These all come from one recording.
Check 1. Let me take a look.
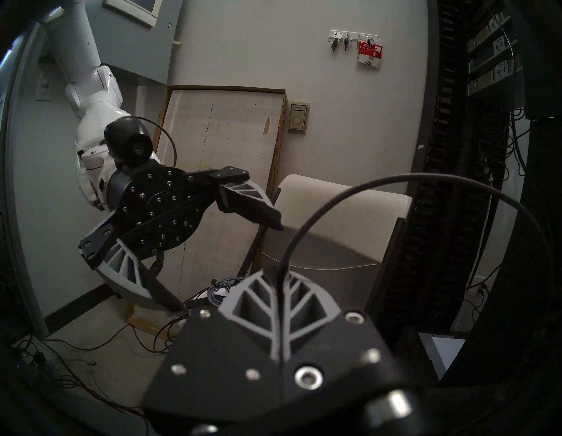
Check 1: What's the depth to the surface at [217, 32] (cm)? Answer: The surface at [217, 32] sits about 96.1 cm away.
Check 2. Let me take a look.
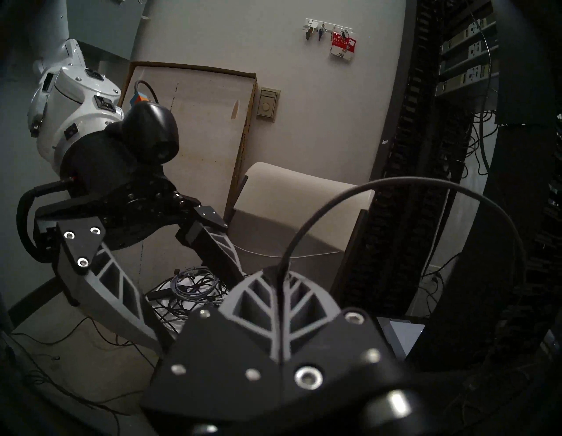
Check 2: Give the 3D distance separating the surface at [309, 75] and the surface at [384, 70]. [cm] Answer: Estimated: 34.2 cm.
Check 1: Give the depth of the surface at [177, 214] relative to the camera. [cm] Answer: Maybe 19.0 cm.
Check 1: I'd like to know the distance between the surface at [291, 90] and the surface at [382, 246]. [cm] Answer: It's about 79.2 cm.
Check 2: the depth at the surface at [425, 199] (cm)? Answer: Roughly 84.3 cm from the viewpoint.
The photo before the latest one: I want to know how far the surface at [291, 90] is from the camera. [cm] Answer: About 95.3 cm.
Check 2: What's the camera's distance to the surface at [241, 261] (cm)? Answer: It's roughly 113.3 cm from the lens.
